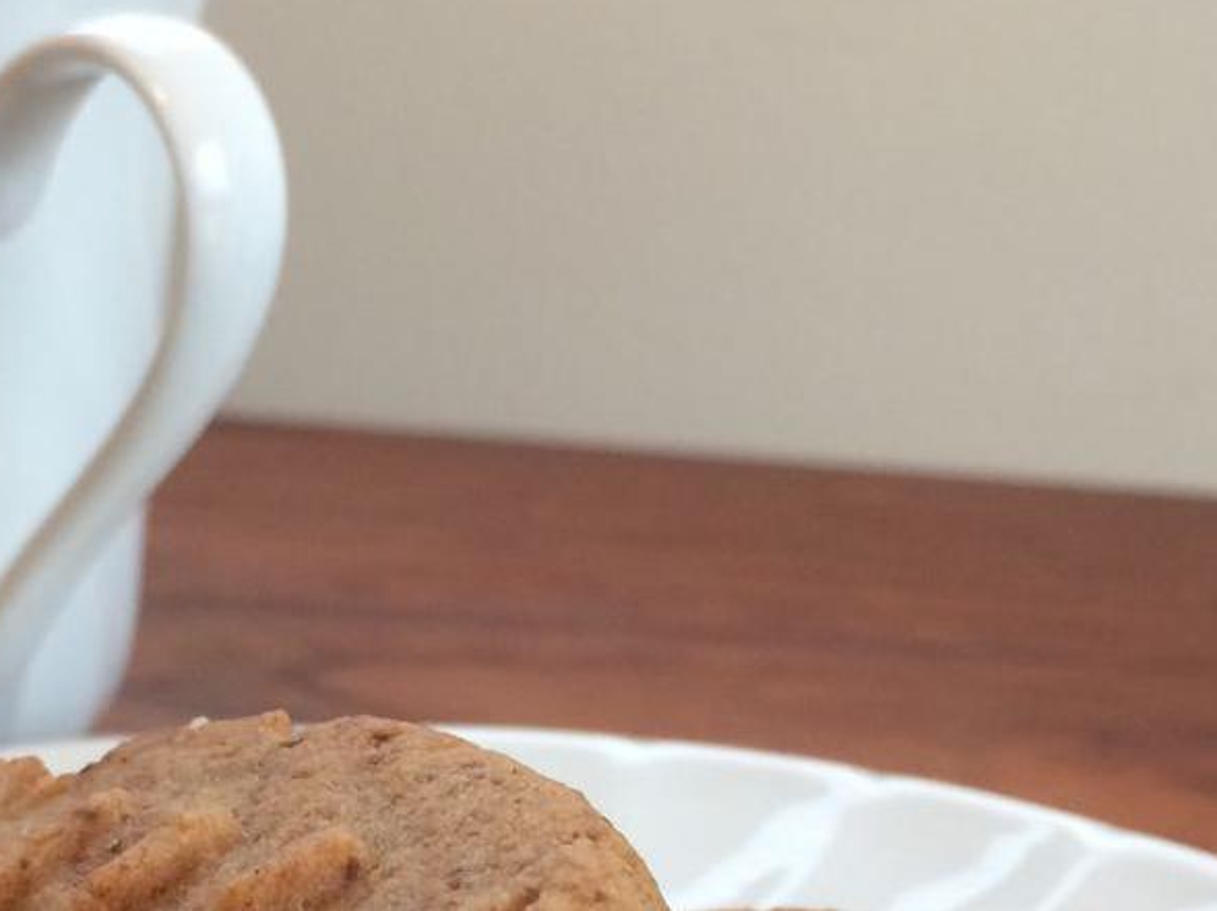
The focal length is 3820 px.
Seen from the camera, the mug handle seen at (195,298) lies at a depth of 0.26 meters.
